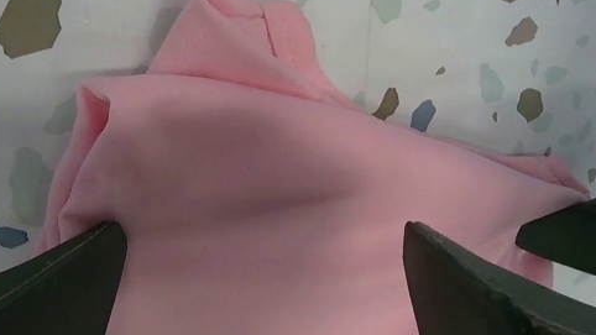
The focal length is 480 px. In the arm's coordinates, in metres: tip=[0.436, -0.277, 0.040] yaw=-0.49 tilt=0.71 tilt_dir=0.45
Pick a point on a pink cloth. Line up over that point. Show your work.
Pink cloth: pixel (263, 199)
Spot straight below the gripper: (248, 219)
Offset right in the picture ≈ 0.004 m
Offset up in the picture ≈ 0.007 m
Picture right, in the arm's axes = (cos(yaw), sin(yaw)) = (cos(-0.49), sin(-0.49)) = (0.882, -0.471)
Picture up, in the arm's axes = (-sin(yaw), cos(yaw)) = (0.471, 0.882)
Move = offset right × picture right + offset up × picture up = 0.004 × (0.882, -0.471) + 0.007 × (0.471, 0.882) = (0.007, 0.004) m
New position = tip + move = (0.436, -0.277) + (0.007, 0.004) = (0.443, -0.273) m
Length of the move = √(0.007² + 0.004²) = 0.008 m
Lined up already (within 0.02 m)? 0.008 < 0.02, so yes
